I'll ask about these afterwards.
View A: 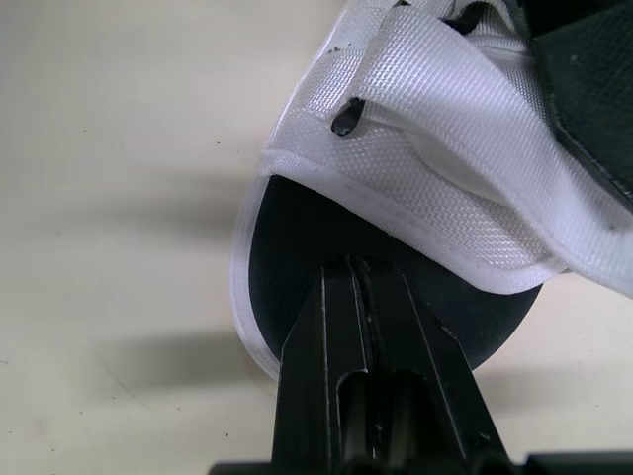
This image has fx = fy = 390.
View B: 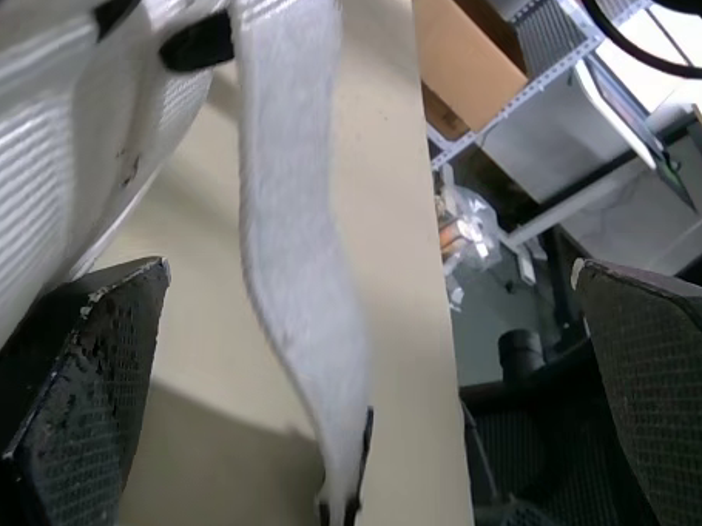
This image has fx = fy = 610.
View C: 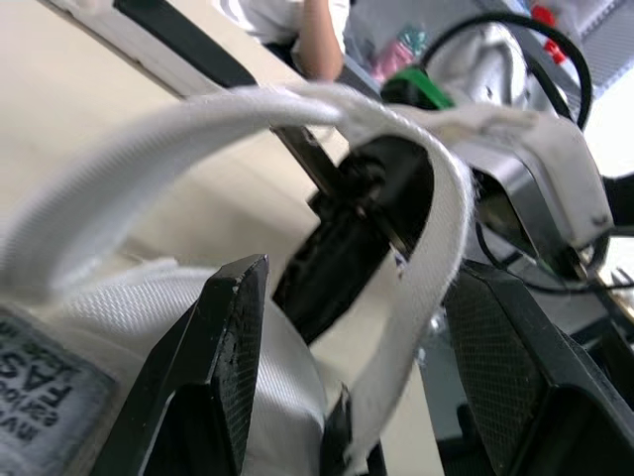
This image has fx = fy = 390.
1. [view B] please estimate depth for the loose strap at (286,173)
About 0.073 m from the camera.
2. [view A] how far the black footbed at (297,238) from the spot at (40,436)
About 0.081 m.
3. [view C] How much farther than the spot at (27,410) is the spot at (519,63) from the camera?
Roughly 0.131 m.
